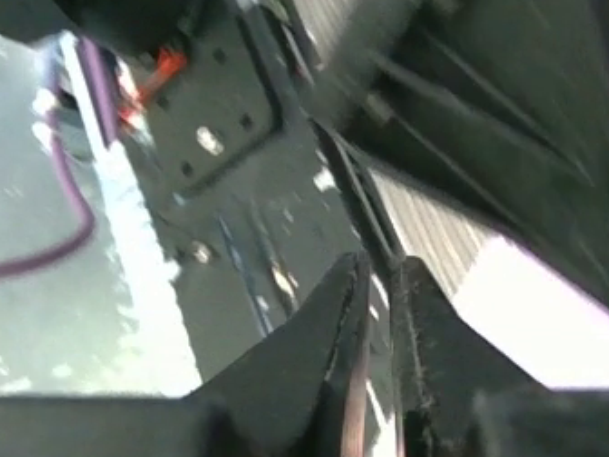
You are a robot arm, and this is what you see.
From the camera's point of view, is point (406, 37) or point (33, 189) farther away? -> Point (33, 189) is further away.
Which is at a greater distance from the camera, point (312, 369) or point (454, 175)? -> Point (454, 175), by depth.
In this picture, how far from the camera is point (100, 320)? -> Approximately 41.2 cm.
